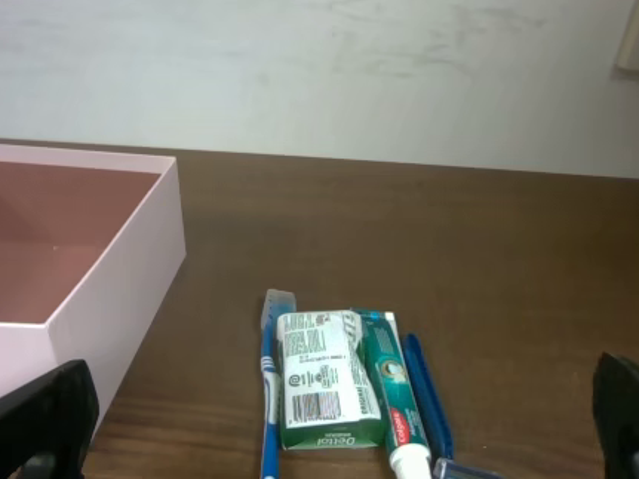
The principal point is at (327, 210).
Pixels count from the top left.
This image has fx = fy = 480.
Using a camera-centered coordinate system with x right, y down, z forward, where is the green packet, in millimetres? (1, 109, 251)
